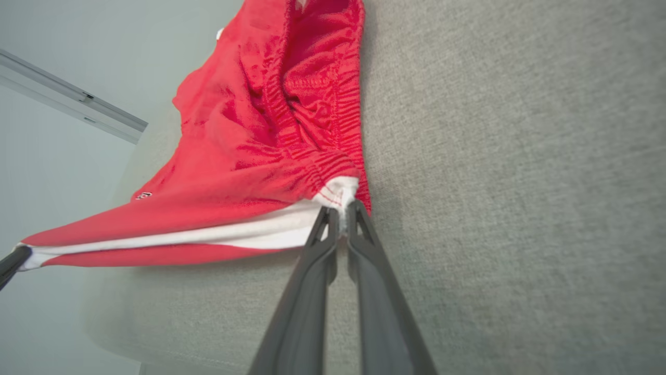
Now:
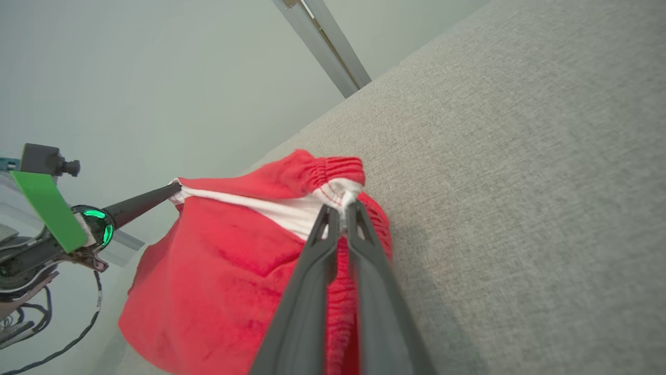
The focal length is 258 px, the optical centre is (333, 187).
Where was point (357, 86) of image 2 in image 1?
out of view
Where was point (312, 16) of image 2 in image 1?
out of view
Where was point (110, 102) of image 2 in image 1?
out of view
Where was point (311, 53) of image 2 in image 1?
out of view
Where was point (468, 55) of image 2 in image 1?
out of view
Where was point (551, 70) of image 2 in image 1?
out of view
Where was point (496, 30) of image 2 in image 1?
out of view
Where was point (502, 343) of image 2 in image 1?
[416, 13]
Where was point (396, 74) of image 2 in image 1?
out of view
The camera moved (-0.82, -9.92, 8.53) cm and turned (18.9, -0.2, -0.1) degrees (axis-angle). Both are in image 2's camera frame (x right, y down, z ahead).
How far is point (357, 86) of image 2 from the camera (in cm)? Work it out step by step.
Match in image 1: out of view, so can't triangulate
Estimated depth ~ 59.2 cm
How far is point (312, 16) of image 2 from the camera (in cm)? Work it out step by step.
Match in image 1: out of view, so can't triangulate
Estimated depth ~ 49.8 cm
